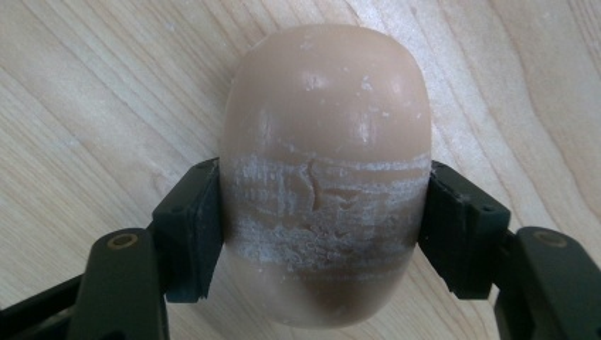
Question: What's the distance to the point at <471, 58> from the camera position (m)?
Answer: 0.090m.

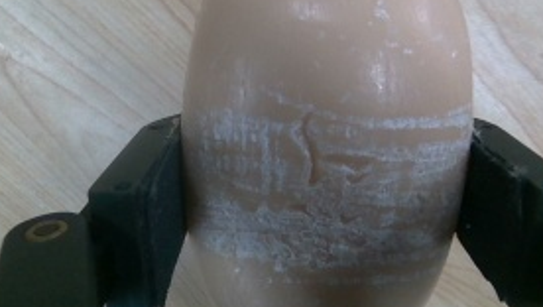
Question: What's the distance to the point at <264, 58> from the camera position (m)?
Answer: 0.061m.

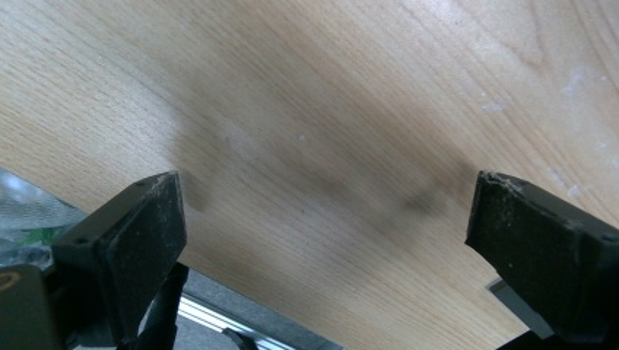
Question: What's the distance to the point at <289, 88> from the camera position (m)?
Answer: 0.085m.

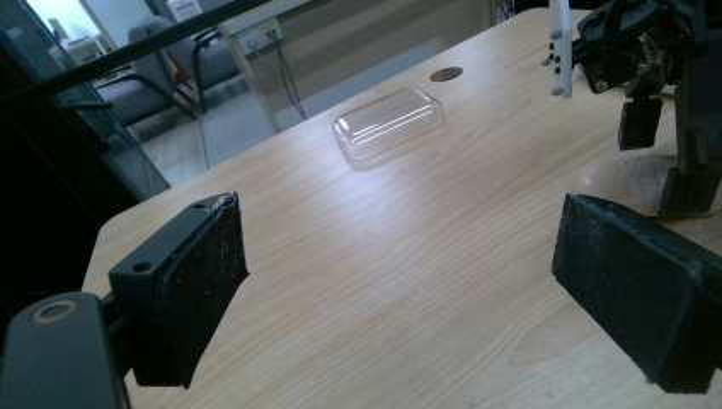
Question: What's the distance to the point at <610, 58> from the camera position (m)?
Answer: 0.210m.

